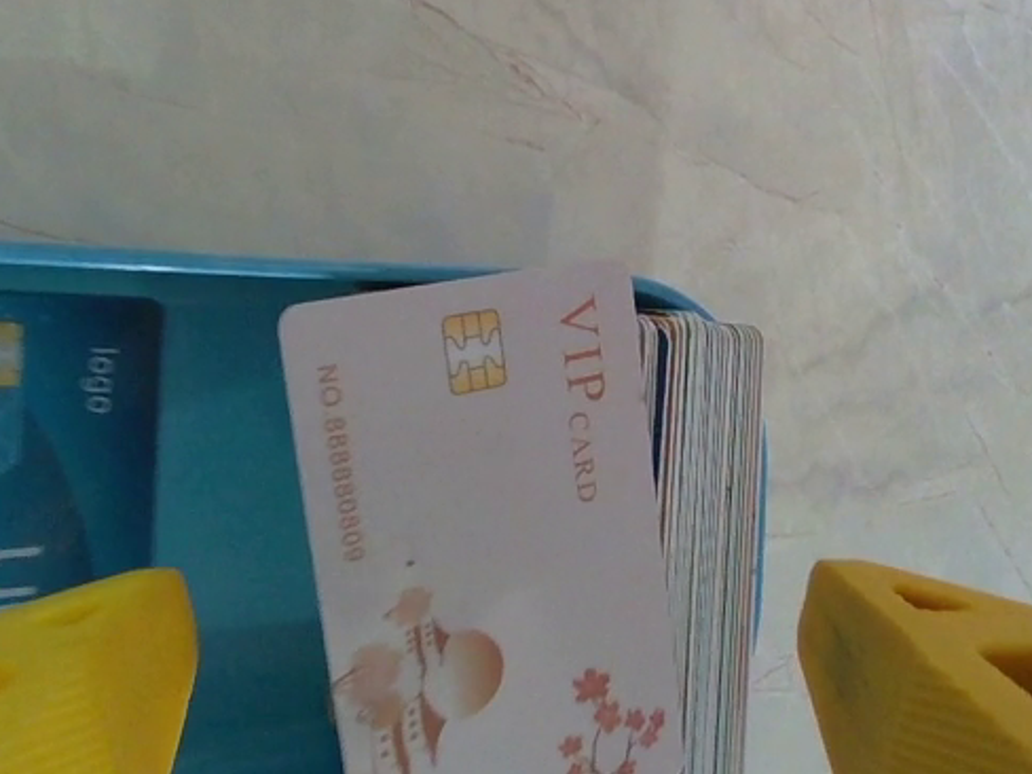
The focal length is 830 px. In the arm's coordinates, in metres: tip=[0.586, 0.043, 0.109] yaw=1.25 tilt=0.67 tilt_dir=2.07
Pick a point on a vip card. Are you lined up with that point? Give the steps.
Vip card: pixel (493, 529)
Where the gripper would land if lowered straight down: (409, 555)
Error right in the picture ≈ 0.013 m
Error up in the picture ≈ 0.002 m
Picture right, in the arm's axes = (cos(yaw), sin(yaw)) = (cos(1.25), sin(1.25)) = (0.315, 0.949)
Picture up, in the arm's axes = (-sin(yaw), cos(yaw)) = (-0.949, 0.315)
Move = error right × picture right + error up × picture up = 0.013 × (0.315, 0.949) + 0.002 × (-0.949, 0.315) = (0.002, 0.013) m
Goal = tip + move = (0.586, 0.043) + (0.002, 0.013) = (0.588, 0.056) m
Distance to move = √(0.002² + 0.013²) = 0.013 m
Lined up (within 0.02 m)? 0.013 < 0.02, so yes
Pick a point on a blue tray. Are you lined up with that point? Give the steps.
Blue tray: pixel (229, 489)
Where the gripper would land if lowered straight down: (409, 555)
Error right in the picture ≈ -0.014 m
Error up in the picture ≈ 0.001 m
Picture right, in the arm's axes = (cos(yaw), sin(yaw)) = (cos(1.25), sin(1.25)) = (0.315, 0.949)
Picture up, in the arm's axes = (-sin(yaw), cos(yaw)) = (-0.949, 0.315)
Move = error right × picture right + error up × picture up = -0.014 × (0.315, 0.949) + 0.001 × (-0.949, 0.315) = (-0.005, -0.013) m
Goal = tip + move = (0.586, 0.043) + (-0.005, -0.013) = (0.581, 0.030) m
Distance to move = √((-0.005)² + (-0.013)²) = 0.014 m
Lined up (within 0.02 m)? 0.014 < 0.02, so yes
